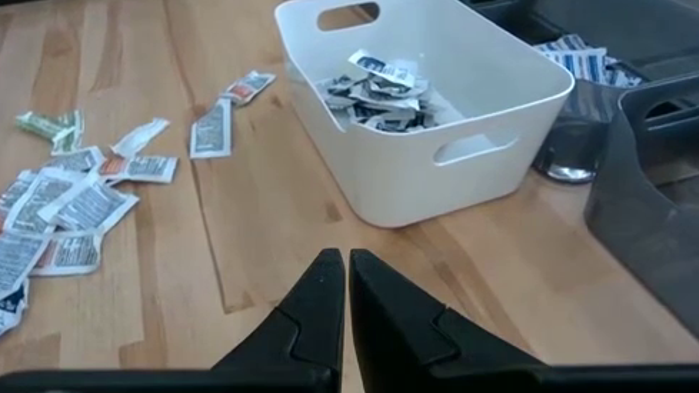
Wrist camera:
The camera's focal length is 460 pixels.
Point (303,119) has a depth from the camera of 0.373 meters.
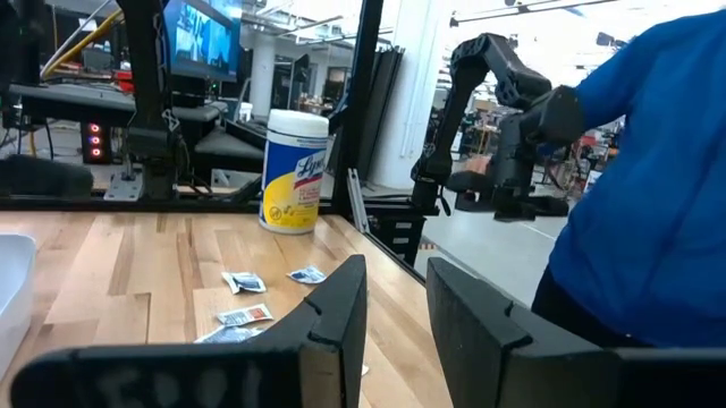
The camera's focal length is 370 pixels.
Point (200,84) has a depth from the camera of 1.089 meters.
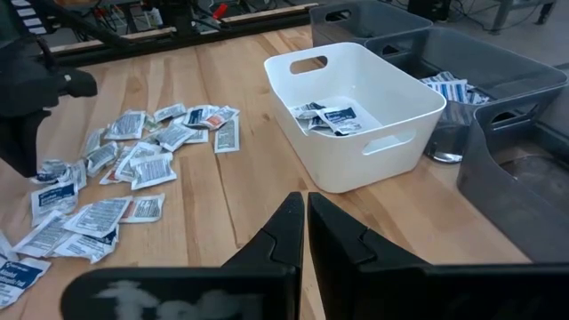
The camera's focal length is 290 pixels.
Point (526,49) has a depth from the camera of 2.357 meters.
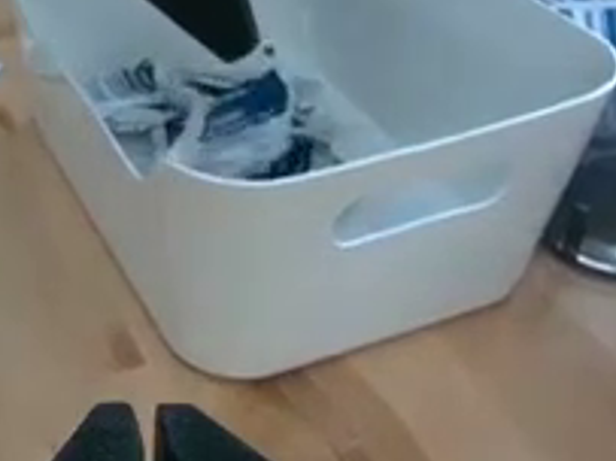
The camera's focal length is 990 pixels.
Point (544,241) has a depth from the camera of 0.366 meters.
